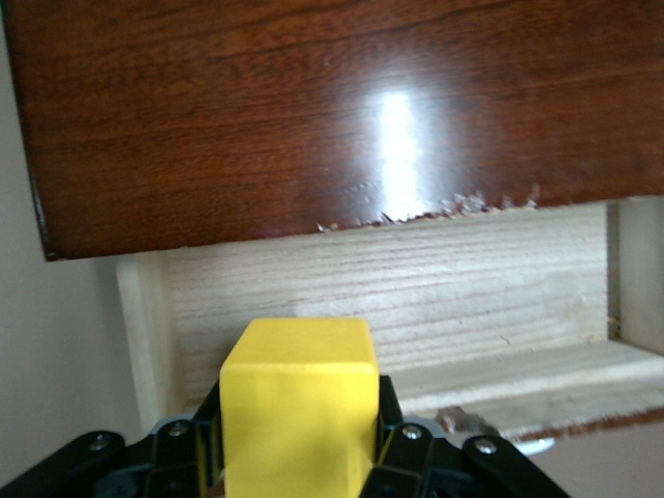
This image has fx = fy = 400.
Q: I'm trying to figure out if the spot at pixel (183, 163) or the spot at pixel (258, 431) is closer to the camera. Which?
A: Looks like the spot at pixel (258, 431).
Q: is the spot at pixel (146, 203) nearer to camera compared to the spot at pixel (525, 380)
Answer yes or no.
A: yes
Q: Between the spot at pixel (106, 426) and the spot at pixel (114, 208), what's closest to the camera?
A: The spot at pixel (114, 208) sits closer.
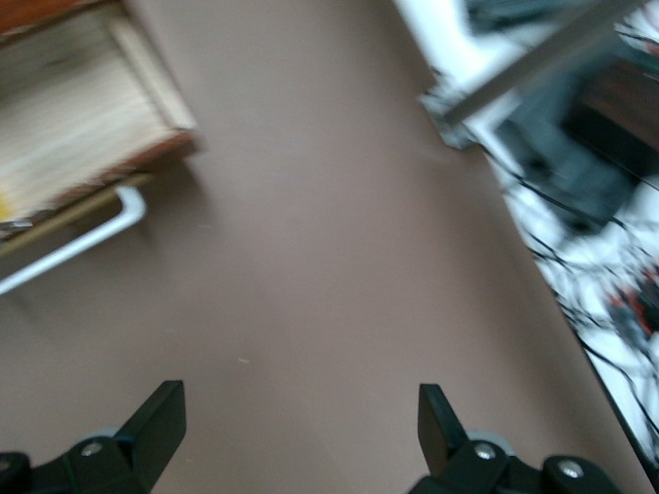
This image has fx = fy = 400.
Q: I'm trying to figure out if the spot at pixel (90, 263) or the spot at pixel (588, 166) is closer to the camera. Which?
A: Looks like the spot at pixel (90, 263).
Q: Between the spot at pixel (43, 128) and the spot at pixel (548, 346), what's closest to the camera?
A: The spot at pixel (43, 128) sits closer.
